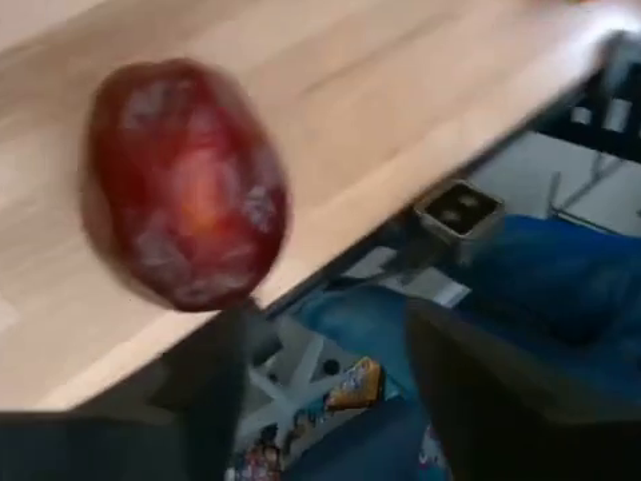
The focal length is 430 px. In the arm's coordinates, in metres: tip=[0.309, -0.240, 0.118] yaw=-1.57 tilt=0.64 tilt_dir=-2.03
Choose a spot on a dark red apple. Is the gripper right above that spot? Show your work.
Dark red apple: at (187, 187)
Going straight down, the gripper lands at: (239, 238)
Gap right in the picture ≈ -0.012 m
Gap up in the picture ≈ 0.020 m
Picture right, in the arm's axes = (cos(yaw), sin(yaw)) = (cos(-1.57), sin(-1.57)) = (0.001, -1.000)
Picture up, in the arm's axes = (-sin(yaw), cos(yaw)) = (1.000, 0.001)
Move = gap right × picture right + gap up × picture up = -0.012 × (0.001, -1.000) + 0.020 × (1.000, 0.001) = (0.020, 0.012) m
Goal = tip + move = (0.309, -0.240) + (0.020, 0.012) = (0.329, -0.228) m
Length of the move = √(0.020² + 0.012²) = 0.023 m
Lined up (within 0.02 m)? 0.023 ≥ 0.02, so no
